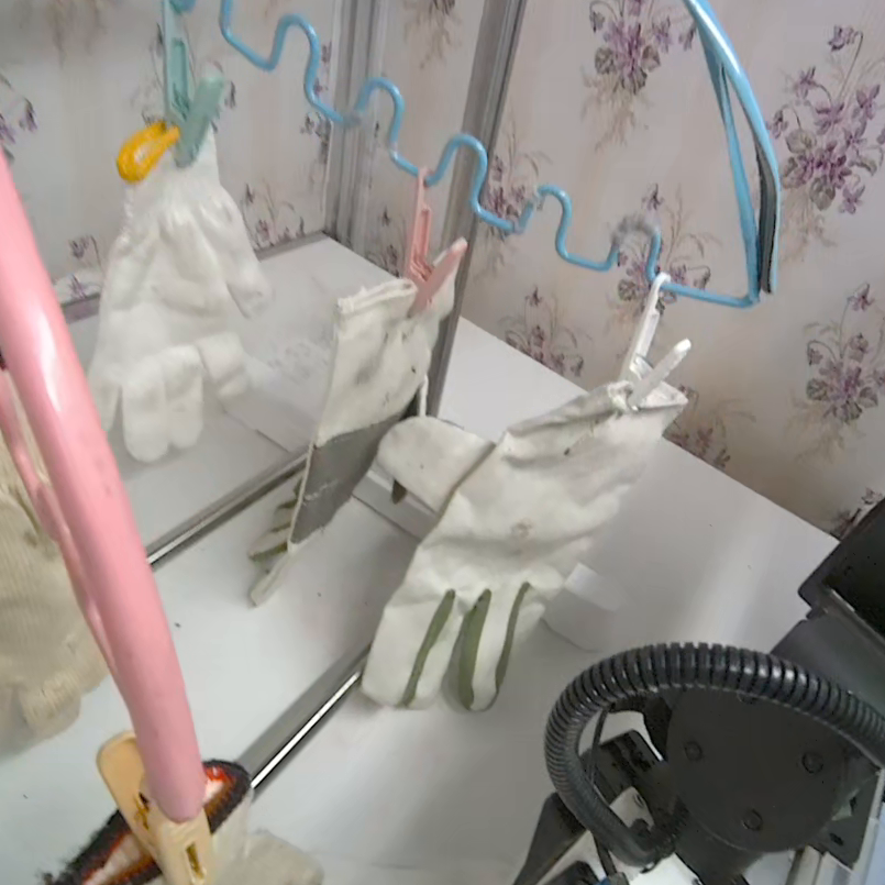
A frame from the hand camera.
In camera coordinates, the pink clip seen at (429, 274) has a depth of 0.42 m.
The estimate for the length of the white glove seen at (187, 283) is 0.22 m.
